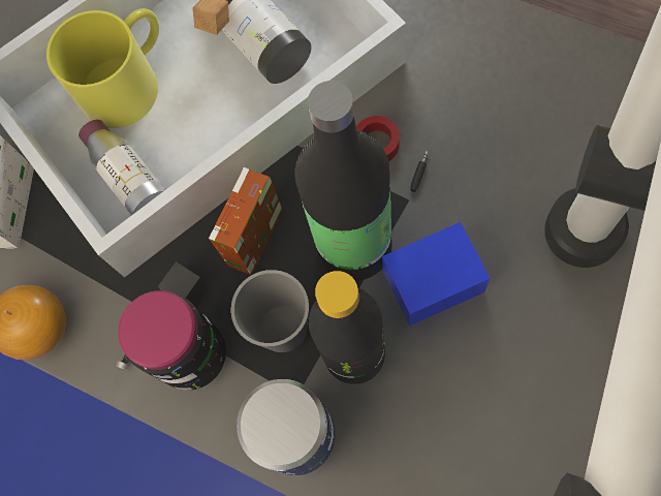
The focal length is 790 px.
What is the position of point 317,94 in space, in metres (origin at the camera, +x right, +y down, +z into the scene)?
(-0.009, -0.102, 0.524)

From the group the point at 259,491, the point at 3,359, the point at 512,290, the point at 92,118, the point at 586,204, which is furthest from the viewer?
the point at 3,359

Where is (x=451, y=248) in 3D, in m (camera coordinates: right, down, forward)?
(0.115, 0.000, 0.746)

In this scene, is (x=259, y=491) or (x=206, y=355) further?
(x=259, y=491)

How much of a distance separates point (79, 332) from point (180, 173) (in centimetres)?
19.6

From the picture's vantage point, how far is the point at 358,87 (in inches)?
33.04

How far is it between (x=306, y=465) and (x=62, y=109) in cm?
49.0

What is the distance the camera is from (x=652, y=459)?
37.9 cm

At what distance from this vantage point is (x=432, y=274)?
29.12 inches

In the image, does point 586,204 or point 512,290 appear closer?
point 586,204

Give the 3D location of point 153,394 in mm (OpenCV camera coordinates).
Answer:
(-174, 144, 776)

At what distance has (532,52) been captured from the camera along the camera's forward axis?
860 mm

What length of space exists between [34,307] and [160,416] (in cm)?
15.9

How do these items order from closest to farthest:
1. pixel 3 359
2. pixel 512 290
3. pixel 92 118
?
1. pixel 512 290
2. pixel 92 118
3. pixel 3 359

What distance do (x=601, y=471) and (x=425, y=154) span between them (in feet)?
1.593

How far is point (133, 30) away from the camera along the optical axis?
907 millimetres

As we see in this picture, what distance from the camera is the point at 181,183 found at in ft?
2.500

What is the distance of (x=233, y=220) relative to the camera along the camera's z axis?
2.396 feet

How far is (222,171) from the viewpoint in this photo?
78.1cm

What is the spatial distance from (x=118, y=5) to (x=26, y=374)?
1.095m

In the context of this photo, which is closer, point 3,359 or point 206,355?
point 206,355

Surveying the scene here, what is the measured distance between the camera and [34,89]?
89.0 centimetres

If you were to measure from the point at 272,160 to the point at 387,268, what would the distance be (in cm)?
18.5
